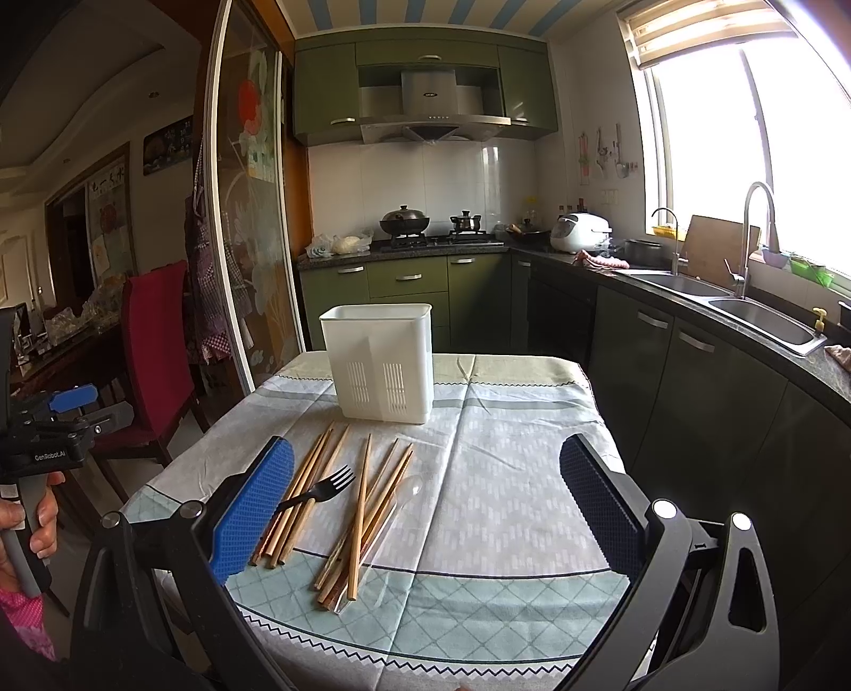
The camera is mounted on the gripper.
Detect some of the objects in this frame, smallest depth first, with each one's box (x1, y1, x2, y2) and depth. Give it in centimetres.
1. wooden chopstick: [318, 444, 413, 603], 23.1 cm
2. wooden chopstick: [271, 425, 351, 564], 24.9 cm
3. wooden chopstick: [347, 434, 372, 600], 27.1 cm
4. wooden chopstick: [262, 425, 332, 568], 28.7 cm
5. black fork: [277, 466, 354, 511], 33.1 cm
6. white plastic container: [320, 304, 433, 424], 41.5 cm
7. red chair: [91, 260, 209, 502], 92.0 cm
8. stainless steel sink: [623, 271, 732, 298], 97.1 cm
9. white rice cooker: [550, 213, 612, 254], 143.5 cm
10. silver range hood: [360, 70, 512, 144], 168.6 cm

